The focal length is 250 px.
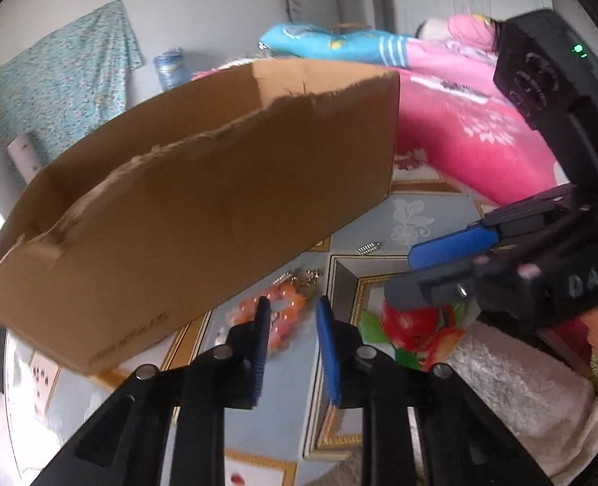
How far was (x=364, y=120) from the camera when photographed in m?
0.139

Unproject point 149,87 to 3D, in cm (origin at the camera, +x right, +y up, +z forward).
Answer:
(-117.5, 124.9, 146.1)

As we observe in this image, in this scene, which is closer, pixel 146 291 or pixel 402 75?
pixel 146 291

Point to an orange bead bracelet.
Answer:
(285, 317)

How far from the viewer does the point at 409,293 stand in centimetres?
10.2

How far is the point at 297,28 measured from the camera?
63.4 centimetres

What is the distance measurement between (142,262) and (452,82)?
0.682 meters

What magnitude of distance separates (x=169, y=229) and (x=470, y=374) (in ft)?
0.591

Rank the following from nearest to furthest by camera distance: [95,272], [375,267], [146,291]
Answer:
[95,272]
[146,291]
[375,267]

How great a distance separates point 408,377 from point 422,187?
0.197m

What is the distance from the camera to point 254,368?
0.074m

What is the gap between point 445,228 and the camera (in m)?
0.181

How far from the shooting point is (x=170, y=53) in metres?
1.275

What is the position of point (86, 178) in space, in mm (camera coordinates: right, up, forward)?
(-249, 77, 210)

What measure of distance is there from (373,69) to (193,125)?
22.1 centimetres

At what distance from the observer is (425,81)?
419mm

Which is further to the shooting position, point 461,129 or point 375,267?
point 461,129

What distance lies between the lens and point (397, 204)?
207 mm

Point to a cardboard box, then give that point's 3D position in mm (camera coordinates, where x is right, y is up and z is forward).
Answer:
(208, 215), at (-43, 13, 113)
